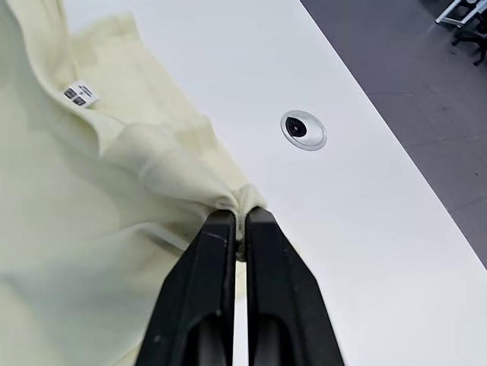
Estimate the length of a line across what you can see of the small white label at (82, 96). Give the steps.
Real size ≈ 2.6 cm
Edge pixels: (70, 84), (90, 104)
Size in the image = √((90 - 70)² + (104 - 84)²) = 28 px
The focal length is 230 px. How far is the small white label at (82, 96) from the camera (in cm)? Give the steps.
Depth = focal length · real size / size in the image = 230 · 2.6 / 28 = 21.4 cm
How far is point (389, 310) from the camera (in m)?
0.202
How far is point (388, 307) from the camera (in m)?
0.204
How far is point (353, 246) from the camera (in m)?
0.221
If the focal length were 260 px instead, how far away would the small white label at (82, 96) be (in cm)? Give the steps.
Depth = focal length · real size / size in the image = 260 · 2.6 / 28 = 24.1 cm
